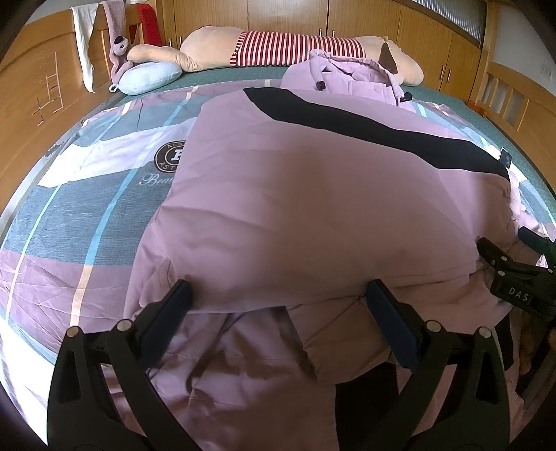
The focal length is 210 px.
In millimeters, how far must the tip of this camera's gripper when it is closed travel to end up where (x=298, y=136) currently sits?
95

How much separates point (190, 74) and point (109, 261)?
0.791 metres

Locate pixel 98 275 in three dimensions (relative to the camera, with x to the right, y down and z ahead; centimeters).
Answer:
(-17.0, 5.2, 14.4)

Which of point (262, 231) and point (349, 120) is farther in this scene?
point (349, 120)

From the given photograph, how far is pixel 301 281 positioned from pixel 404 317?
0.171 ft

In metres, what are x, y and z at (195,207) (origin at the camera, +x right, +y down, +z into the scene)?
(-0.048, -0.008, 0.118)

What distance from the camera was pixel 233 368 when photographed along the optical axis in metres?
0.086

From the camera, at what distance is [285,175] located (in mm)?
122

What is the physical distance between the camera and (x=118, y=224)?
0.182 m

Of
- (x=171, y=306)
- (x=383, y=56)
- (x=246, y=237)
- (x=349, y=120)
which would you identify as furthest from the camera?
(x=383, y=56)

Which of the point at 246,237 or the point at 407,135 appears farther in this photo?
the point at 407,135

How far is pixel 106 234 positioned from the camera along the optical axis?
174 mm

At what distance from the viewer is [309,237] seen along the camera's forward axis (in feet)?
0.347

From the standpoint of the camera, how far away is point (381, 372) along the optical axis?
0.287 feet

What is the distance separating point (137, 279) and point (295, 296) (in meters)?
0.094

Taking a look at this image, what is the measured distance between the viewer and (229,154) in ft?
0.443

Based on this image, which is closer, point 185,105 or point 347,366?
point 347,366

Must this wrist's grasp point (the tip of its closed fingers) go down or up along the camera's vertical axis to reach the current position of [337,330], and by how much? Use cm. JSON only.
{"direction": "down", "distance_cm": 2.3}

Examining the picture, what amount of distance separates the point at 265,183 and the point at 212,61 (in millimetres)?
808

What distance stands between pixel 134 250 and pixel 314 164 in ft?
0.563

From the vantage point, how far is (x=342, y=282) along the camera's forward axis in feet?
0.338

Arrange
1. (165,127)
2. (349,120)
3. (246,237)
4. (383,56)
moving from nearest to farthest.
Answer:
(246,237) → (349,120) → (165,127) → (383,56)

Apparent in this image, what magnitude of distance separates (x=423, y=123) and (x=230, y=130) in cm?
19.6

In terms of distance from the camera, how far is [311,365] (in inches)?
3.62

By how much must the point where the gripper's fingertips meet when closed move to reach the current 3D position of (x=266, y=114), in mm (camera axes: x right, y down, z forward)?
(-10, -121, 27)

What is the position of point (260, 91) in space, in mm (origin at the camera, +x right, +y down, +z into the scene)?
(-17, -128, 183)

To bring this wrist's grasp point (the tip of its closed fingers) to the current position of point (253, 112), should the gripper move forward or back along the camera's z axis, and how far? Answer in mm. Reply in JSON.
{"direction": "forward", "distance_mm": 31}
